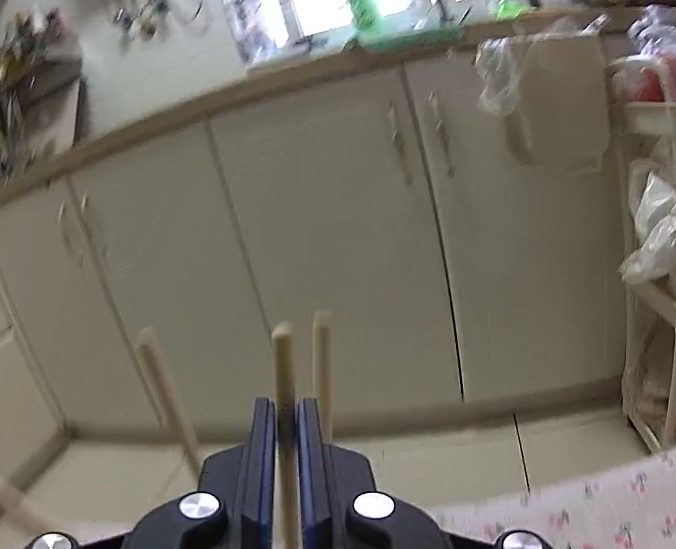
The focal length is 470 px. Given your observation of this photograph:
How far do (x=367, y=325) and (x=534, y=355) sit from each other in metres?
0.345

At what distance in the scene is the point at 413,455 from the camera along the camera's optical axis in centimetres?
93.3

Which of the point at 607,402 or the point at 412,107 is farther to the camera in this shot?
the point at 607,402

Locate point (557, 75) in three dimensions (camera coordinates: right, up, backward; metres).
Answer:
(0.324, 0.288, -0.591)

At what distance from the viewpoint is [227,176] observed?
87.1cm

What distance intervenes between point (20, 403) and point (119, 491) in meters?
0.396

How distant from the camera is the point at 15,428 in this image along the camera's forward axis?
1023 mm

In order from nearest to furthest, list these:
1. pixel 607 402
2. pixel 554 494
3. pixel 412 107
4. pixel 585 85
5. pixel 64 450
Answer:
pixel 554 494, pixel 585 85, pixel 412 107, pixel 607 402, pixel 64 450

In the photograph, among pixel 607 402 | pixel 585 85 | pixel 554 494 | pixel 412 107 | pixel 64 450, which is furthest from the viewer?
pixel 64 450

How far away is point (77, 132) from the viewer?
138.2 centimetres

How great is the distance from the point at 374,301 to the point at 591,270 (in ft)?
1.395

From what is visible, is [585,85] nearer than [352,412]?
Yes

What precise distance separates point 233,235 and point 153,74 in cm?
82.2

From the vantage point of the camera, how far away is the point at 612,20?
624 millimetres

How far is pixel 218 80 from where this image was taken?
4.392 feet

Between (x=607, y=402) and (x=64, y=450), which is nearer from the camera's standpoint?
(x=607, y=402)

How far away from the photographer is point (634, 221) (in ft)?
2.029

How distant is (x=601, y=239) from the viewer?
76.6cm

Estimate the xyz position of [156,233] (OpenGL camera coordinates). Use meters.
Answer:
(-0.377, 0.089, -0.937)

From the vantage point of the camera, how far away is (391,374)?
0.960m

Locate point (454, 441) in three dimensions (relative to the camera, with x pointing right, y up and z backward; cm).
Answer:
(25.2, -34.9, -93.9)

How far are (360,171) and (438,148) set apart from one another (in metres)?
0.145

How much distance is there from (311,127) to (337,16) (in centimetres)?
75.8
